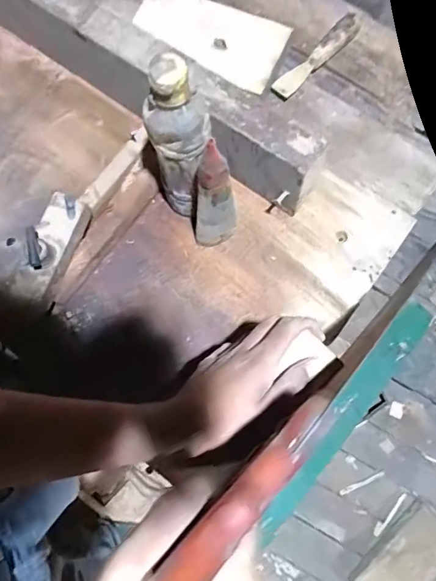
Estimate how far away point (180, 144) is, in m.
0.414
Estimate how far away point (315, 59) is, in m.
0.566
